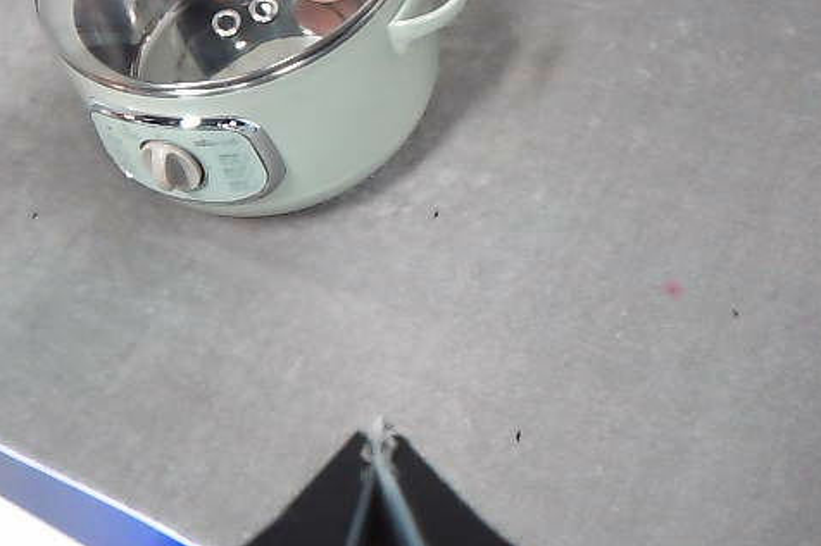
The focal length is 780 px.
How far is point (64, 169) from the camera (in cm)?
58.9
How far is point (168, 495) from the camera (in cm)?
45.5
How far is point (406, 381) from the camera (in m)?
0.467
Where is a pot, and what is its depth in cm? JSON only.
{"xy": [242, 33], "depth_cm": 56.7}
